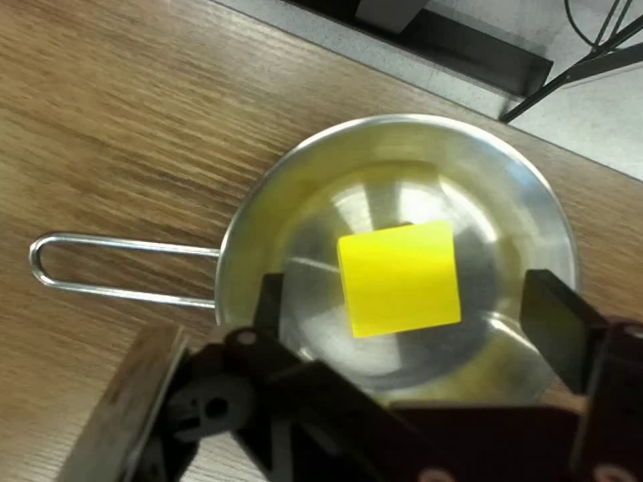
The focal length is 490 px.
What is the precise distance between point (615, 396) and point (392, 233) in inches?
3.87

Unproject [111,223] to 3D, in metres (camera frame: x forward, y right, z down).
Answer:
(0.199, -0.085, -0.007)

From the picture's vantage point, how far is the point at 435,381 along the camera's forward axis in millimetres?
205

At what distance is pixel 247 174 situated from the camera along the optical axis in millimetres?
197

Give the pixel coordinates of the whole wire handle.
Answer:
(160, 248)

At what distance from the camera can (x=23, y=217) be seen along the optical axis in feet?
0.647

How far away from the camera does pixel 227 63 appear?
0.189 metres

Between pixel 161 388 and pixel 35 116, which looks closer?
pixel 161 388

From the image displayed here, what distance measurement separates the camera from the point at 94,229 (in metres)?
0.199

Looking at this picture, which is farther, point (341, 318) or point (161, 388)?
point (341, 318)

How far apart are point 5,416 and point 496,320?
0.213m

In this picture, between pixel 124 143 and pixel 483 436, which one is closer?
pixel 483 436

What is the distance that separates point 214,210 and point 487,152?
0.108m

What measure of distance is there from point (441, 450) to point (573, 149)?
979 millimetres

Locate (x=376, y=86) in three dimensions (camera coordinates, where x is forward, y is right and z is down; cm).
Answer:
(19.3, 2.2, -6.1)

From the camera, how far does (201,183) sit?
197 mm

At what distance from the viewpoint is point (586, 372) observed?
0.423ft

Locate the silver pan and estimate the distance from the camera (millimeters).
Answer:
(488,255), 196 millimeters

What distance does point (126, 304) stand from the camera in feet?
0.672
